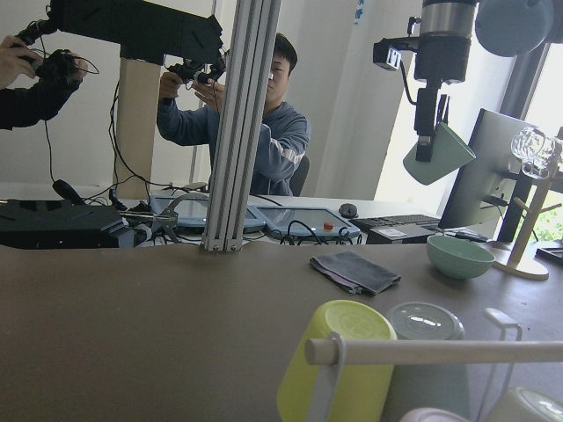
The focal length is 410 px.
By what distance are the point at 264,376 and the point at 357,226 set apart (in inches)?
30.60

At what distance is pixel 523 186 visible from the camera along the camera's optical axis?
3.926 ft

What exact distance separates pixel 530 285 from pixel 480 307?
7.59 inches

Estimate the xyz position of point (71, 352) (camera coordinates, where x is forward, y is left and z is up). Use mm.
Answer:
(399, 205, -136)

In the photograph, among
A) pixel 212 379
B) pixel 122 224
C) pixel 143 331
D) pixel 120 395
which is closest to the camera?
pixel 120 395

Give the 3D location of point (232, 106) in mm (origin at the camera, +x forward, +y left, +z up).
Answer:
(651, 78, 170)

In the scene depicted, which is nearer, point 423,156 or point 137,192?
point 423,156

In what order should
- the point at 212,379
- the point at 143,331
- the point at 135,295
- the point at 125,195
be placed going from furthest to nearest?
the point at 125,195
the point at 135,295
the point at 143,331
the point at 212,379

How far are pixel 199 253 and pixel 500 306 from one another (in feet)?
1.76

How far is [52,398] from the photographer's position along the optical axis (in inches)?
13.57

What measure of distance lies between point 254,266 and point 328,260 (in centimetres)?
14.0

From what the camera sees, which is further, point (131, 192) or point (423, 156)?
point (131, 192)

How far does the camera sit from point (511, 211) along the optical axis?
45.96 inches

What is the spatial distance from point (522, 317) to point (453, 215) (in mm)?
445

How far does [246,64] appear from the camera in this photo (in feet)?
2.11

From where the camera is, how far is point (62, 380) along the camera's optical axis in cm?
36.4

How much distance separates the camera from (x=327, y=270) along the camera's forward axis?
0.67 metres

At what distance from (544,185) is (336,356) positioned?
893 millimetres

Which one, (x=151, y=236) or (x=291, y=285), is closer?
(x=291, y=285)

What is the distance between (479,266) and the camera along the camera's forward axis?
786 millimetres

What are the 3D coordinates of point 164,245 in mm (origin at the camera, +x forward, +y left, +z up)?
(651, 188, -51)

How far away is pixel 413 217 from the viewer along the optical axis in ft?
4.08

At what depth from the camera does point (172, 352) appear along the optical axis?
419 millimetres
